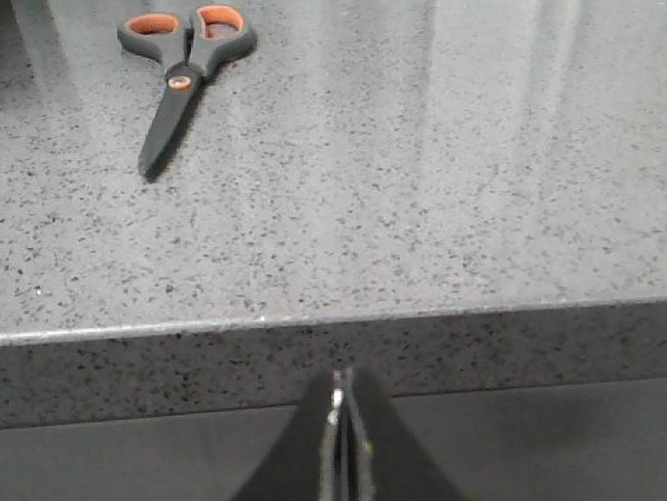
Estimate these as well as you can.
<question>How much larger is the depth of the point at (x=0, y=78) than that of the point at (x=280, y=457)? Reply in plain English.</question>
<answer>Depth-wise, the point at (x=0, y=78) exceeds the point at (x=280, y=457) by 260 mm.</answer>
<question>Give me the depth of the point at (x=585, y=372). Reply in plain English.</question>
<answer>The range from the camera to the point at (x=585, y=372) is 218 mm.</answer>
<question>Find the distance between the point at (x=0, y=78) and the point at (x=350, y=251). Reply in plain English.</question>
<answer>Straight-line distance, the point at (x=0, y=78) to the point at (x=350, y=251): 240 mm.</answer>
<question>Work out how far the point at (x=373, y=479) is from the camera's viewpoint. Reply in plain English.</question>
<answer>The distance between the camera and the point at (x=373, y=479) comes out to 78 mm.</answer>
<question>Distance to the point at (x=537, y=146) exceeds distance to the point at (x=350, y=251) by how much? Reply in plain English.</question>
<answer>The extra depth of the point at (x=537, y=146) over the point at (x=350, y=251) is 59 mm.</answer>
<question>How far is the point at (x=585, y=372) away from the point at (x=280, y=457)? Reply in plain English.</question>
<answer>A string stretched from the point at (x=585, y=372) to the point at (x=280, y=457) would measure 164 mm.</answer>
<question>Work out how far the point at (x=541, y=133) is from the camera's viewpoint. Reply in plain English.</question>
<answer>The point at (x=541, y=133) appears at a camera distance of 292 mm.</answer>
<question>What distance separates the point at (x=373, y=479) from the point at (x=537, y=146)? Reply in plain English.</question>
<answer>Straight-line distance, the point at (x=373, y=479) to the point at (x=537, y=146): 234 mm.</answer>
